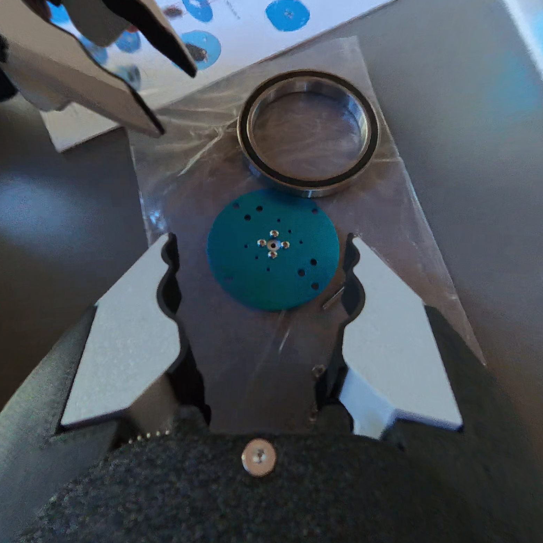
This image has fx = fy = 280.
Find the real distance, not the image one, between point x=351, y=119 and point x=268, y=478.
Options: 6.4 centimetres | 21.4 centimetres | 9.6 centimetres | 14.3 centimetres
21.4 centimetres
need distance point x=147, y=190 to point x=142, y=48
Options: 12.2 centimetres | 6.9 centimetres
12.2 centimetres
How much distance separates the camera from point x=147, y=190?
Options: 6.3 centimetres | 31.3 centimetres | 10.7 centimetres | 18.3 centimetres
18.3 centimetres
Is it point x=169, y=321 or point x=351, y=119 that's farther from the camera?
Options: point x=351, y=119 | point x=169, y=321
point x=351, y=119
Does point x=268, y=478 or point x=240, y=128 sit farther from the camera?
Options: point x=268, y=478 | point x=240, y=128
point x=240, y=128
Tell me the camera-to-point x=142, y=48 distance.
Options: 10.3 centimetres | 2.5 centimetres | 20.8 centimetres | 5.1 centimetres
20.8 centimetres
